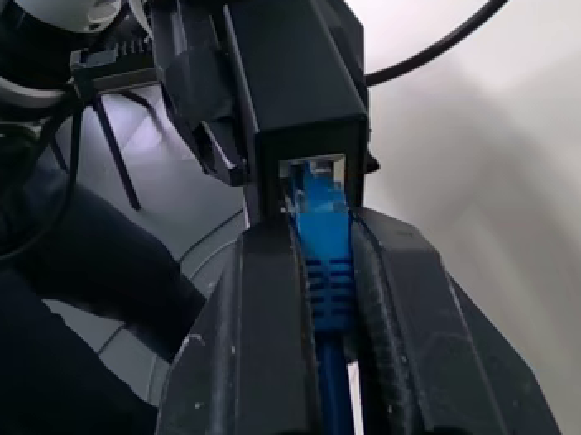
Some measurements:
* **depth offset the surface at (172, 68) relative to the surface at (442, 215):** -5.3 inches
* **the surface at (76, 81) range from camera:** 7.4 inches
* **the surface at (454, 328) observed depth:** 2.7 inches
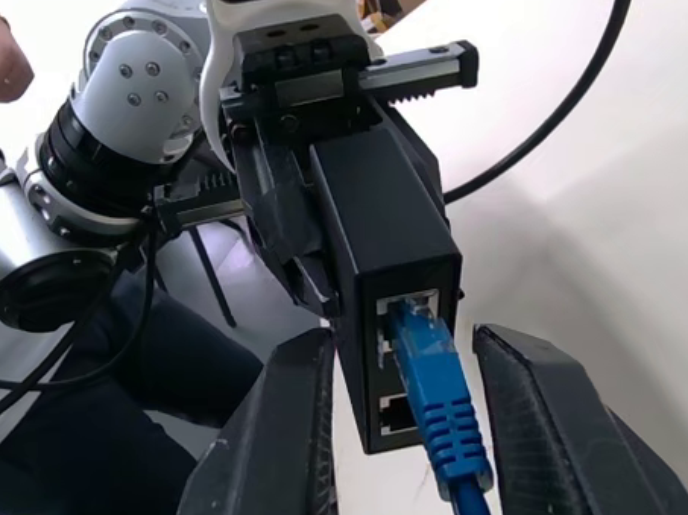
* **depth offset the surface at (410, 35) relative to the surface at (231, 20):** 15.8 inches
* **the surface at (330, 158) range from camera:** 5.0 inches
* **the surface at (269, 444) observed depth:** 2.6 inches
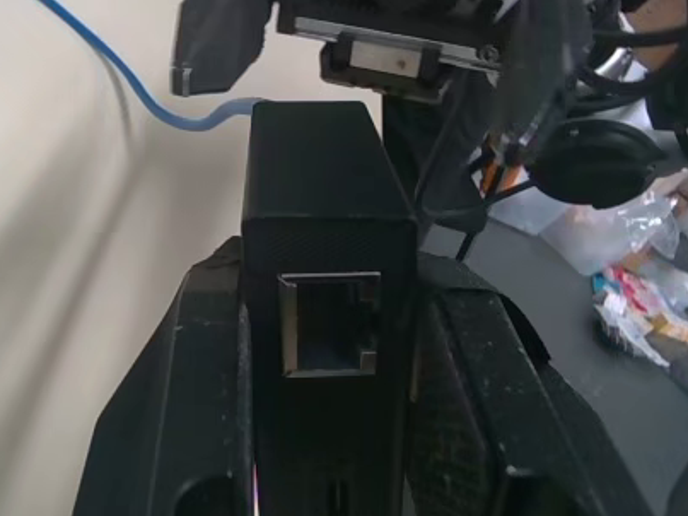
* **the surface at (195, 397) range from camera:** 2.5 inches
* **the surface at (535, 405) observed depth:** 2.6 inches
